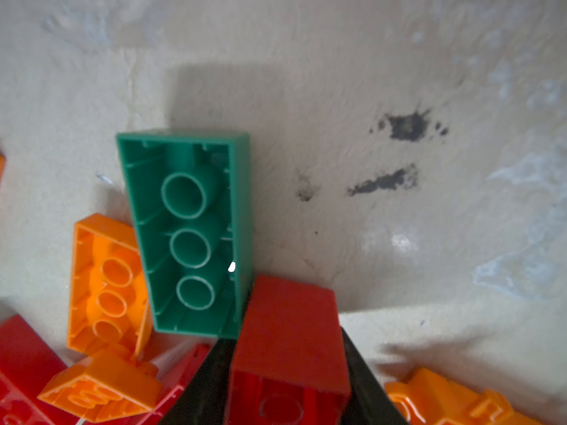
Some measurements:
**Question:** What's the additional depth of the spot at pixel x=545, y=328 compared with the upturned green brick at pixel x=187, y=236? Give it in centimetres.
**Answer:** approx. 2.3 cm

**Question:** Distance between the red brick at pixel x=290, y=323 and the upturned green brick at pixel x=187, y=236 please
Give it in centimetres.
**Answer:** approx. 4.2 cm

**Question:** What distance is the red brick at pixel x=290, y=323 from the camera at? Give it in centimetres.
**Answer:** approx. 7.8 cm

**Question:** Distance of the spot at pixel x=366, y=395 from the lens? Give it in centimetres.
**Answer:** approx. 6.3 cm

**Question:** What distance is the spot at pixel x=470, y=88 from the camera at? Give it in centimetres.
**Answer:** approx. 7.2 cm

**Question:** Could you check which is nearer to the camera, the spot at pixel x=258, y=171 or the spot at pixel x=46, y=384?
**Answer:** the spot at pixel x=258, y=171

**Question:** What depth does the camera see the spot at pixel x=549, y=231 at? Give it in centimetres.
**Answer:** approx. 8.5 cm

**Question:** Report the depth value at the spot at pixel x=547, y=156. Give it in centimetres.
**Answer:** approx. 7.7 cm

